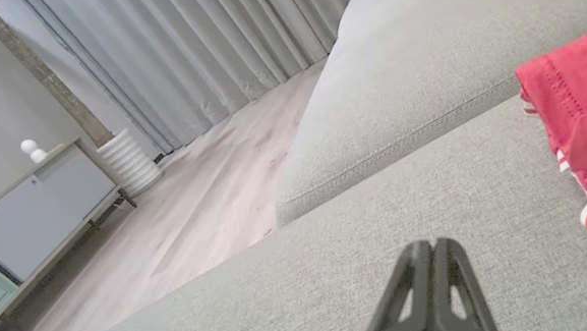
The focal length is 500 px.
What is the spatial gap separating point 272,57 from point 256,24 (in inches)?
9.27

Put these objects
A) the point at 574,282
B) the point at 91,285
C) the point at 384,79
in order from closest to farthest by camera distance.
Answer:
the point at 574,282 → the point at 384,79 → the point at 91,285

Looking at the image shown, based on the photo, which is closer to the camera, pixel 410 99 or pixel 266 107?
pixel 410 99

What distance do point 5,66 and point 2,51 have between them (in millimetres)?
117

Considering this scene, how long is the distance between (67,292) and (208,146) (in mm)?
1293

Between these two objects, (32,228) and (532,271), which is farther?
(32,228)

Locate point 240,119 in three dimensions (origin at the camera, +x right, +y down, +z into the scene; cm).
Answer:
(-33.5, -30.3, 365.1)

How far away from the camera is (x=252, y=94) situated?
3.989 meters

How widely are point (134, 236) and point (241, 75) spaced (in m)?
1.671

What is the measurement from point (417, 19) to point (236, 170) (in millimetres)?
1716

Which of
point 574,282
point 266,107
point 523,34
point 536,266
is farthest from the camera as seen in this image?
point 266,107

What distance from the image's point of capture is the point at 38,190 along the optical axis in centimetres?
276.5

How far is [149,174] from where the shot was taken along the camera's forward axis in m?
3.549

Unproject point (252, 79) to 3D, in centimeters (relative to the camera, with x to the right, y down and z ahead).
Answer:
(-27.2, -61.9, 395.2)

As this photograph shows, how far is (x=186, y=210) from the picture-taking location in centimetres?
246.2

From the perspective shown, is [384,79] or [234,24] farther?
[234,24]

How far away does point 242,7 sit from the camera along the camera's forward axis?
3.752 meters

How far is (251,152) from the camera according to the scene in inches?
103.26

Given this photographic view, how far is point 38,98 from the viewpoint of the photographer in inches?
141.39

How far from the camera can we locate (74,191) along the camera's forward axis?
2.946m

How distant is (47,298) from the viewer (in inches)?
106.22

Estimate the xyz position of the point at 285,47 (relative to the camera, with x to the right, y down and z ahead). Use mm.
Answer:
(-38, -836, 3804)

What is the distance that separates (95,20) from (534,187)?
4.124 m
